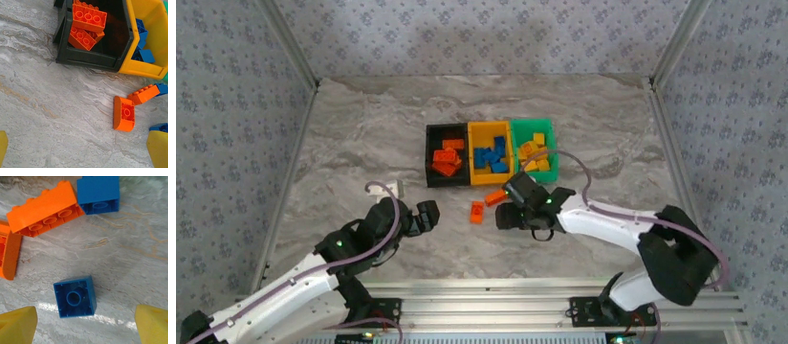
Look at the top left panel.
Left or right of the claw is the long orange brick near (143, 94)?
right
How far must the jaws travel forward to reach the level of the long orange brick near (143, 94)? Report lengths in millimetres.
roughly 168 mm
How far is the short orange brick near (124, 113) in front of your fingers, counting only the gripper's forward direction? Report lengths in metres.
roughly 0.134 m
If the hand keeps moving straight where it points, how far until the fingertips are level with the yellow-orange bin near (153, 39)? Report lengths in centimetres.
roughly 27.4 cm
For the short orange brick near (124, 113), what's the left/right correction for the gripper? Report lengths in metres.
right 0.084 m
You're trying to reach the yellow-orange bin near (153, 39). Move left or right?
right
